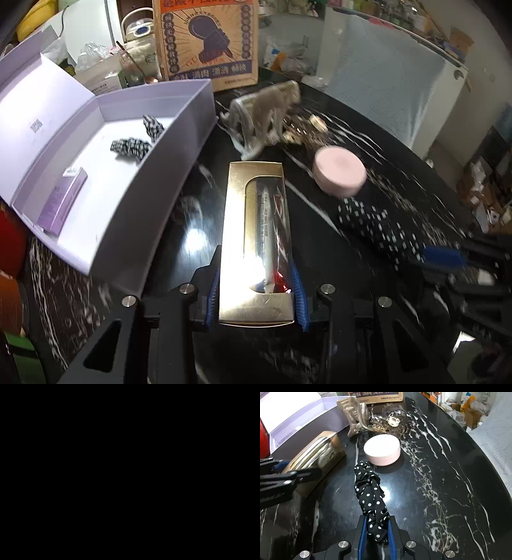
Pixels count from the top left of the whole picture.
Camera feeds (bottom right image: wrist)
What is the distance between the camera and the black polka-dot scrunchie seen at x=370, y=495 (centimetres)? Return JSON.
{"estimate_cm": 12.4}
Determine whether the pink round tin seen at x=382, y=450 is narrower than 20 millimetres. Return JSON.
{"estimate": false}
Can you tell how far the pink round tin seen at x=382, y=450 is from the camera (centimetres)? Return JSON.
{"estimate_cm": 16.2}
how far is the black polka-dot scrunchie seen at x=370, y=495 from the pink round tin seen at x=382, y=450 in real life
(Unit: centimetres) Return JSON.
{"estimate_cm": 6.8}
